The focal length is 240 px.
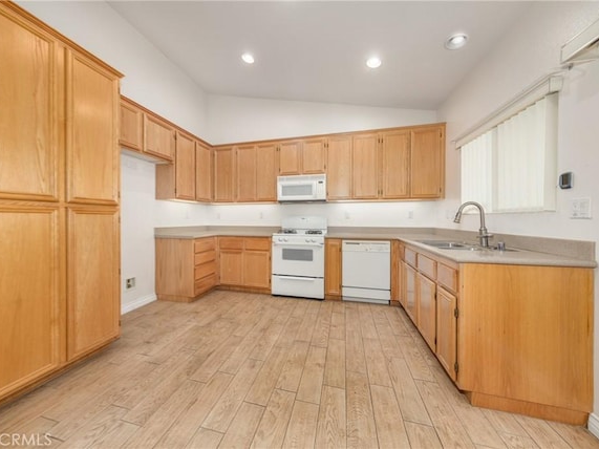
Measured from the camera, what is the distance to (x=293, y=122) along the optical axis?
13.3ft

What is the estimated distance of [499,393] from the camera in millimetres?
1526

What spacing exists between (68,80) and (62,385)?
2.10 meters

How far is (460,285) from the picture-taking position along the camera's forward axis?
1.60 meters

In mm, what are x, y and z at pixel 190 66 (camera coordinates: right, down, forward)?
(-1580, -2270, 3423)

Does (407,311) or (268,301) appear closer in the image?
(407,311)

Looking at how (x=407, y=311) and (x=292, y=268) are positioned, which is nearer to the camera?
(x=407, y=311)

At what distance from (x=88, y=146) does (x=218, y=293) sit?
2.59 meters

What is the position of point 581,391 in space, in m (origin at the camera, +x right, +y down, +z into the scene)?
(1.54, 0.92, 1.42)

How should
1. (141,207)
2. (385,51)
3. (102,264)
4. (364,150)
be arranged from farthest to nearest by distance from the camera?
(364,150) > (141,207) > (385,51) > (102,264)

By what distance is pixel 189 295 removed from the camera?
10.5ft

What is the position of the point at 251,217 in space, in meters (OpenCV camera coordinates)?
(-0.89, -0.12, 4.37)

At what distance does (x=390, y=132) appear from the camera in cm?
357

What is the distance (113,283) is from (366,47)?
3.20 metres

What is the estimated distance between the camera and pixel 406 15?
1997mm

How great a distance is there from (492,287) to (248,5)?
2894mm

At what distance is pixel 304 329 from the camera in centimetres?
255

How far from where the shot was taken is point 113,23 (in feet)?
8.15

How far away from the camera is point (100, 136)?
1.85m

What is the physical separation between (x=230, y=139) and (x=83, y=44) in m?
2.23

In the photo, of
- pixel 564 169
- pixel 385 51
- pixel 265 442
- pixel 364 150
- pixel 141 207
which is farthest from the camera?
pixel 364 150

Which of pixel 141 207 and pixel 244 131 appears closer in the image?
pixel 141 207

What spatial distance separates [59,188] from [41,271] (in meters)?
0.56
